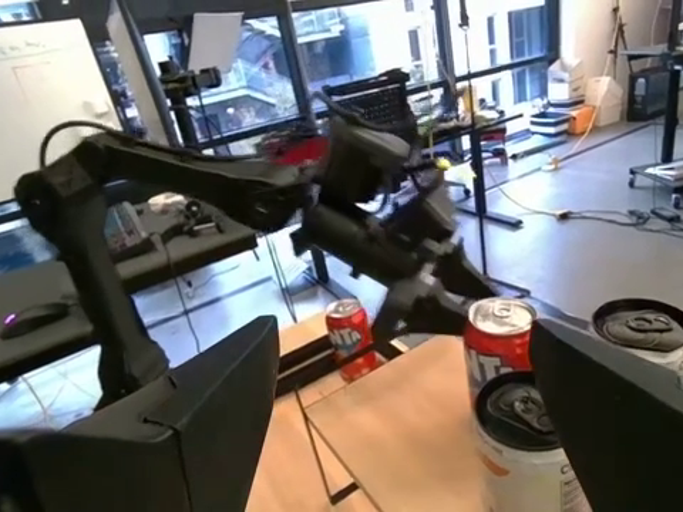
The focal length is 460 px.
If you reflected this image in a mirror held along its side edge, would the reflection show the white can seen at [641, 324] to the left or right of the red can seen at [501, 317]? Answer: left
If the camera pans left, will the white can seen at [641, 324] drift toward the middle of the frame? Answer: no
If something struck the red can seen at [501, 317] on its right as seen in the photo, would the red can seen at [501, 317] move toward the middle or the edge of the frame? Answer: the middle
